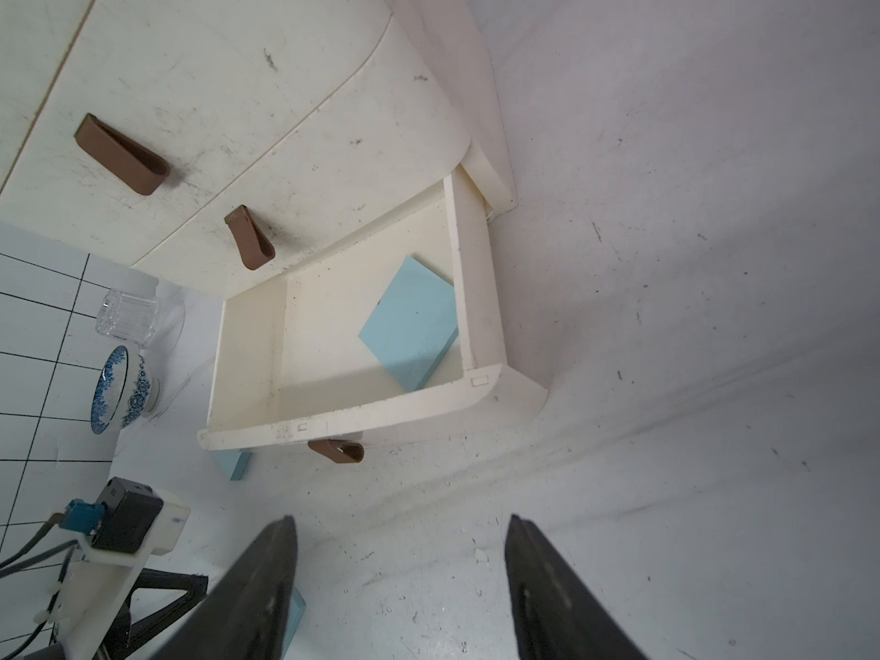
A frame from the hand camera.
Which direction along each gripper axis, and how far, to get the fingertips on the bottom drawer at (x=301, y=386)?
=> Left by 9.4 centimeters, down by 11.1 centimeters and forward by 22.5 centimeters
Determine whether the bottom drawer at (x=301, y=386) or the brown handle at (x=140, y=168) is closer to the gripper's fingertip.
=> The brown handle
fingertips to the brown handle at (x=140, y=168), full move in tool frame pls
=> Left by 13.1 centimeters, up by 7.3 centimeters and forward by 13.5 centimeters
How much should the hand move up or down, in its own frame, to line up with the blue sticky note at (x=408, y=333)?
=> Down by 4.0 centimeters
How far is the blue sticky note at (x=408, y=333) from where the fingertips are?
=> 19.3 centimeters
